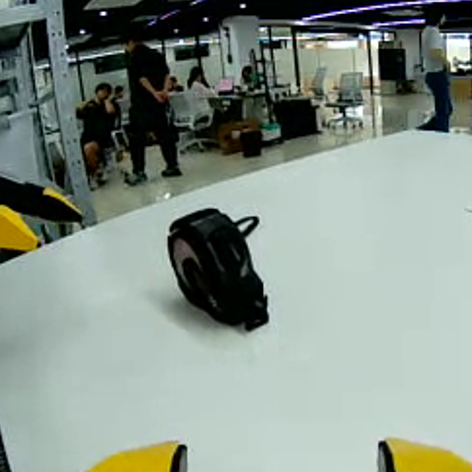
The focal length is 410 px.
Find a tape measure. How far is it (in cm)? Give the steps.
Location: (217, 268)
Endpoints: (208, 208), (223, 322)
Apparent span = √((223 - 208)² + (322 - 208)²) = 115 px
Actual span ≈ 9.4 cm
Distance = focal length · actual span / apparent span = 410 · 9.4 / 115 = 33.5 cm
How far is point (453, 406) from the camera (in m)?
0.225
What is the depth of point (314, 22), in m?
5.130
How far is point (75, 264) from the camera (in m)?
0.487
